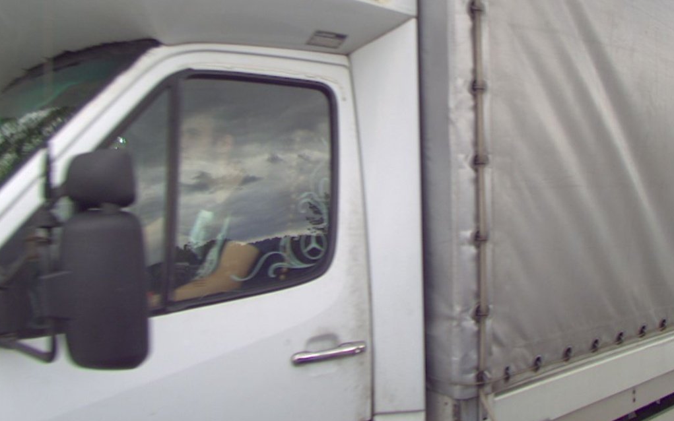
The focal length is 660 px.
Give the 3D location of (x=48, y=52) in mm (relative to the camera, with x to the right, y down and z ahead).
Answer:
(-969, -511, 2243)

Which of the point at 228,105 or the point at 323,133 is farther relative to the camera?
the point at 323,133

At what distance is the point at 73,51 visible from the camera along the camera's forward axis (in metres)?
2.16

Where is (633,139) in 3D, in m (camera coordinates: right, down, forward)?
(1.16, -0.27, 2.53)

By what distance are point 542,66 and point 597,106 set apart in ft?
1.65

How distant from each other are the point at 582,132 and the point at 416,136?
24.8 inches

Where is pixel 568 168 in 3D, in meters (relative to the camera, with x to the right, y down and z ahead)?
(0.76, -0.13, 2.13)

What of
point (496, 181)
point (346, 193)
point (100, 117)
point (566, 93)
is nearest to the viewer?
point (496, 181)

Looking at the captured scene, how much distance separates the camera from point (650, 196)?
8.41 ft

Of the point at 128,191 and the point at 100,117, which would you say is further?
the point at 100,117

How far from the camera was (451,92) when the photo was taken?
2.08 meters

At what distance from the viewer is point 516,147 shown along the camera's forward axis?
2.00m

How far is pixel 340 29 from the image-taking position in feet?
6.11

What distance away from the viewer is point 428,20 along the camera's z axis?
197 cm

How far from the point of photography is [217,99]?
1702 mm

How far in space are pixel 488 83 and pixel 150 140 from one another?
1093 millimetres

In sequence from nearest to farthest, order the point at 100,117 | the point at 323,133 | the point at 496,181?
the point at 496,181, the point at 323,133, the point at 100,117

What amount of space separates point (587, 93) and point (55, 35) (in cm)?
177

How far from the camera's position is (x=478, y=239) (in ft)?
6.65

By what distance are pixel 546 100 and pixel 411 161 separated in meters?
0.52

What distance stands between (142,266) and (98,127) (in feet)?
2.27

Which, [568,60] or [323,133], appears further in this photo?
[323,133]

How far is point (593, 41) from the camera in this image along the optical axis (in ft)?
7.44
